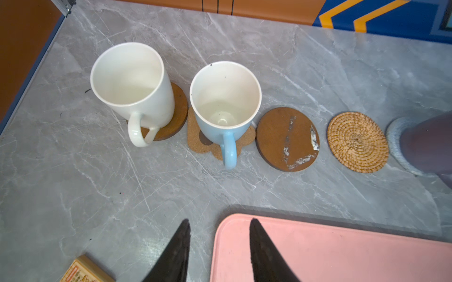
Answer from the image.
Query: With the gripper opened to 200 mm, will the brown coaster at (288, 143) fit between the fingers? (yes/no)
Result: yes
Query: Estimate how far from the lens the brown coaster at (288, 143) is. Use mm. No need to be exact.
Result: 271 mm
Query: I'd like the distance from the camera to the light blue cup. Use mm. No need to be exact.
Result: 230 mm
